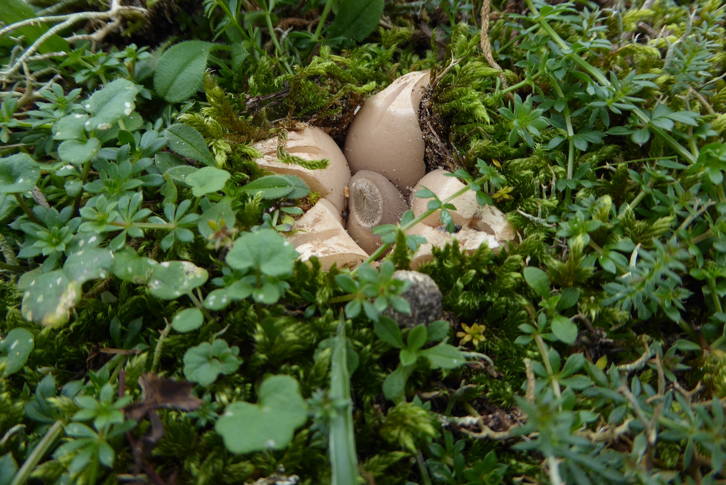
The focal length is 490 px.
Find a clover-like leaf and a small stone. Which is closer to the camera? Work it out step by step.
Clover-like leaf: at (264, 417), depth ≈ 9.7 cm
Small stone: at (417, 300), depth ≈ 12.2 cm
Comparison: 9.7 < 12.2
Answer: clover-like leaf
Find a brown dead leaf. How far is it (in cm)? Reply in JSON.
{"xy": [163, 396], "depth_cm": 10.9}
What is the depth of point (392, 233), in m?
0.13
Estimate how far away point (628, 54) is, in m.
0.16
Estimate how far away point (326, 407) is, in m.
0.10
